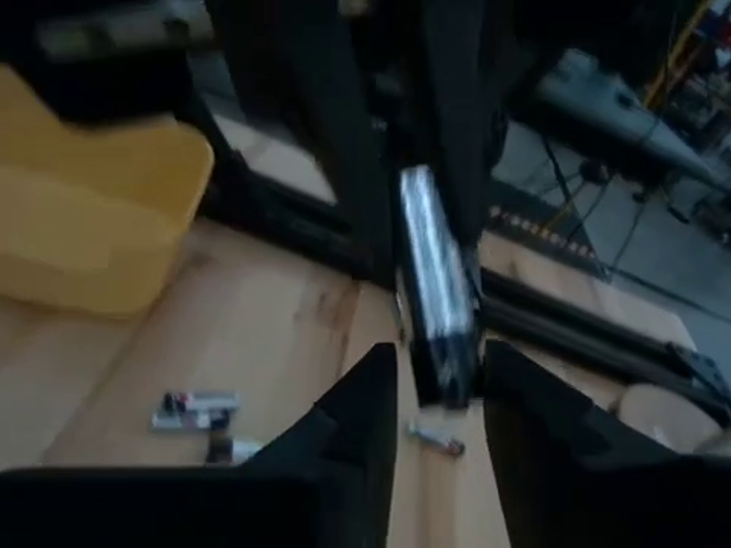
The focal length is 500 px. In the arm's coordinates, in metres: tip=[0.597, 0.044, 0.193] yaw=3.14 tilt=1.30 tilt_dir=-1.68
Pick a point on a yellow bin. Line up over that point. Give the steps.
Yellow bin: pixel (43, 207)
Going straight down, the gripper lands at: (428, 359)
Gap right in the image ≈ -0.203 m
Gap up in the image ≈ 0.242 m
Image right, in the arm's axes = (cos(yaw), sin(yaw)) = (cos(3.14), sin(3.14)) = (-1.000, 0.002)
Image up, in the arm's axes = (-sin(yaw), cos(yaw)) = (-0.002, -1.000)
Move = gap right × image right + gap up × image up = -0.203 × (-1.000, 0.002) + 0.242 × (-0.002, -1.000) = (0.203, -0.242) m
Goal = tip + move = (0.597, 0.044) + (0.203, -0.242) = (0.800, -0.198) m
Distance to move = √(0.203² + (-0.242)²) = 0.316 m
Lined up before moving (within 0.02 m)? 0.316 ≥ 0.02, so no
